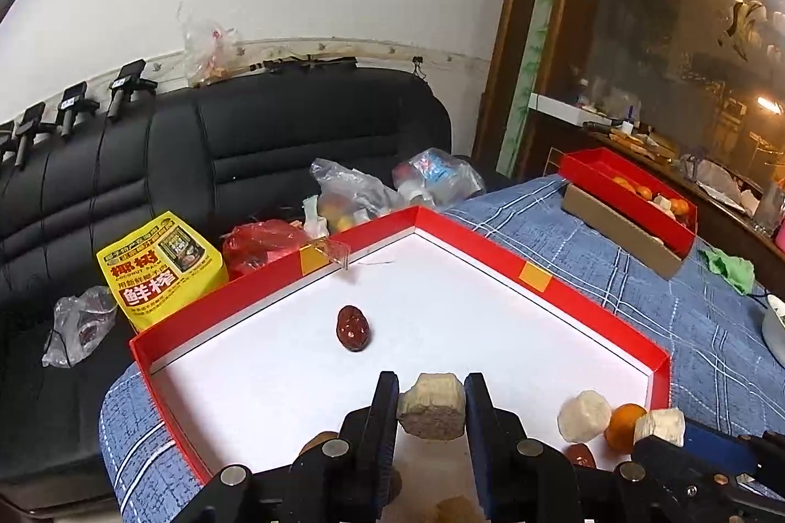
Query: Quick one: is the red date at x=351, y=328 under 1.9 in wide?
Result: Yes
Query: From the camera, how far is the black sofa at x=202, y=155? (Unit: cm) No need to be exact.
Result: 72 cm
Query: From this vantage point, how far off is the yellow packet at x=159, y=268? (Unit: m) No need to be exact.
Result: 0.52 m
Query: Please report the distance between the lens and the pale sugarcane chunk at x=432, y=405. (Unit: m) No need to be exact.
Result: 0.11 m
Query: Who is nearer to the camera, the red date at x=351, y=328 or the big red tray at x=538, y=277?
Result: The red date
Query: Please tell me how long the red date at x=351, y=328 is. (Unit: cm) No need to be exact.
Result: 3 cm
